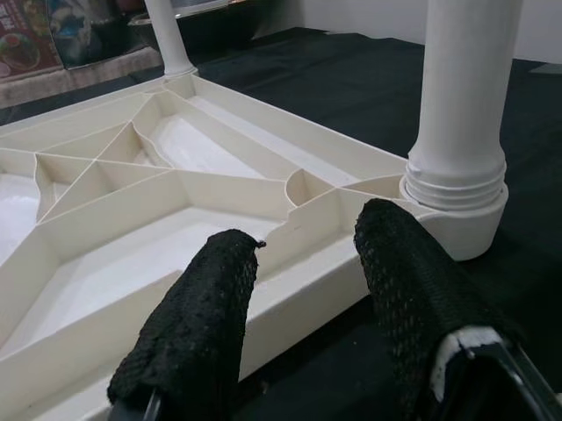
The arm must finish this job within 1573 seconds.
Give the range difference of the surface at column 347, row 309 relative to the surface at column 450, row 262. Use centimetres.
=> 10.1 cm
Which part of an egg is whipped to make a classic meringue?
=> The egg white is whipped to make a classic meringue.
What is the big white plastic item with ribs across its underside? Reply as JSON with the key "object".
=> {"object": "upside-down table"}
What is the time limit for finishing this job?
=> The time limit is 1573 seconds.
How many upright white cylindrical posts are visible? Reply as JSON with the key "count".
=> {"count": 2}
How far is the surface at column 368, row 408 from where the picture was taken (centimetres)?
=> 13.5 cm
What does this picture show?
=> A gripper with two black, mesh-textured fingers is in front of an upturned white plastic table resting on a dark surface.
